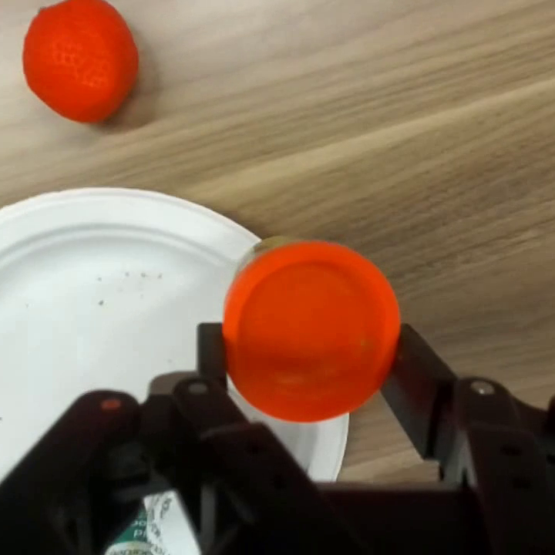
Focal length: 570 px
**Question:** What's the actual width across the orange-lidded tub seen at (312, 326), in cm?
**Answer:** 4.9 cm

**Question:** The wooden bench seen at (478, 154) is how far from the camera, in cm?
**Answer:** 25.3 cm

**Question:** In this image, which is closer: the orange-lidded tub seen at (312, 326) or the white plate seen at (16, 354)?
**Answer:** The orange-lidded tub

**Question:** How far apart, point to point, are the wooden bench seen at (478, 154) and the orange-lidded tub seen at (312, 326), in cm?
**Answer:** 14.9 cm

